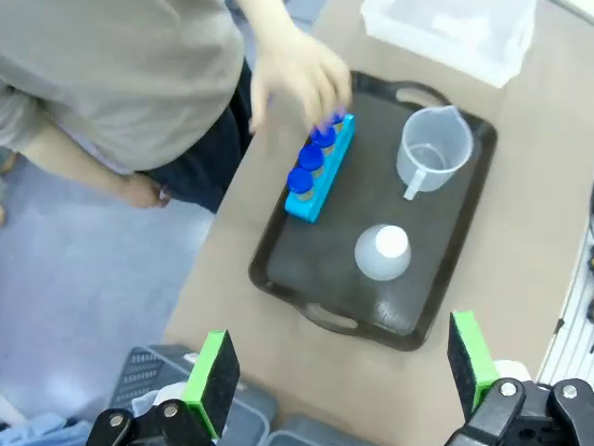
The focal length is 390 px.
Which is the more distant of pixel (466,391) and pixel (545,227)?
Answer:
Pixel (545,227).
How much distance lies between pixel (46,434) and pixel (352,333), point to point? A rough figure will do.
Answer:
140 cm.
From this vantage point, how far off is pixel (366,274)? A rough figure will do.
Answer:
56 cm.
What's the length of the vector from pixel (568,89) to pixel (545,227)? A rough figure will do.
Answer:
29 cm.
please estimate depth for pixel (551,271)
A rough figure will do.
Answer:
54 cm.
